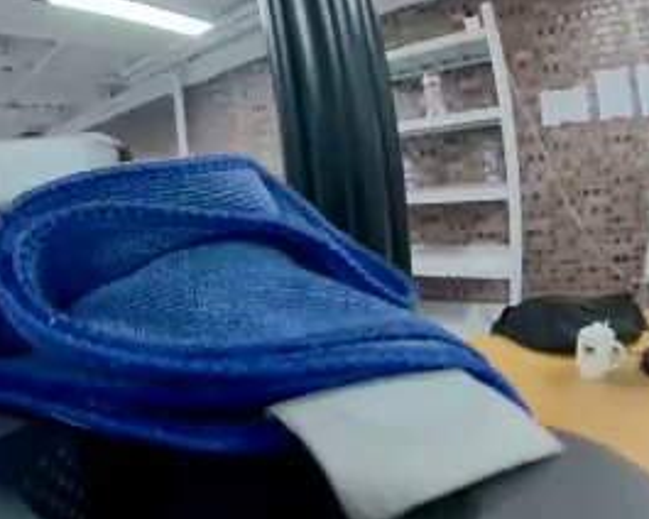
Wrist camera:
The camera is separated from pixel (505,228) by 232.8 cm.
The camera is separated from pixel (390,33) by 233.8 cm.
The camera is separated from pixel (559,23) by 185.7 cm.
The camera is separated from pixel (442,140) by 240.0 cm.
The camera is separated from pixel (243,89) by 299.1 cm.
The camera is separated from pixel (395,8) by 224.9 cm.
